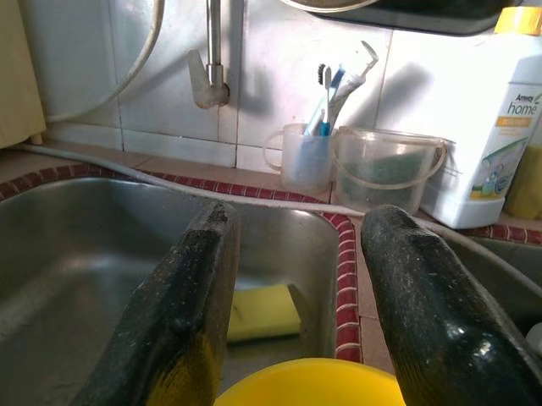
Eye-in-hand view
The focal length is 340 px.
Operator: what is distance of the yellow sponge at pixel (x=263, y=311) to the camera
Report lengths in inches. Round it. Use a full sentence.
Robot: From where the picture was taken, the yellow sponge at pixel (x=263, y=311) is about 17 inches away.
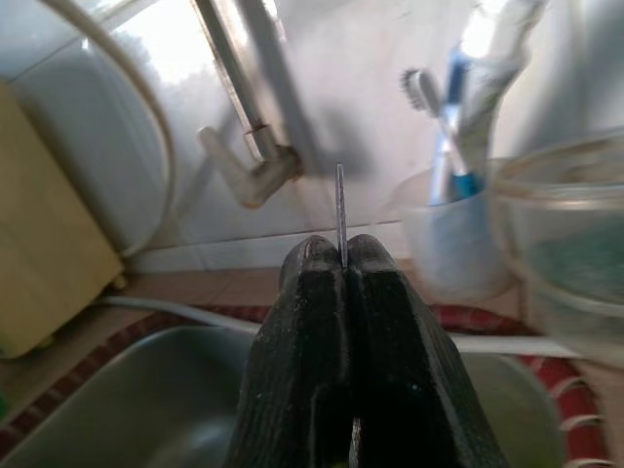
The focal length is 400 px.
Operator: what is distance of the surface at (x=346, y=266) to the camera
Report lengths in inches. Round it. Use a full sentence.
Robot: From where the picture was taken, the surface at (x=346, y=266) is about 3 inches away.
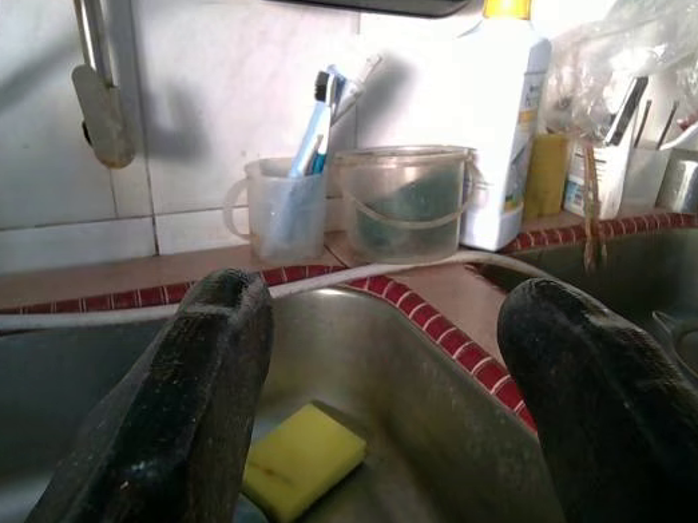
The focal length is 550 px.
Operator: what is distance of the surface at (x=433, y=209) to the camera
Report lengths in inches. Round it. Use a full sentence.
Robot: From where the picture was taken, the surface at (x=433, y=209) is about 17 inches away.
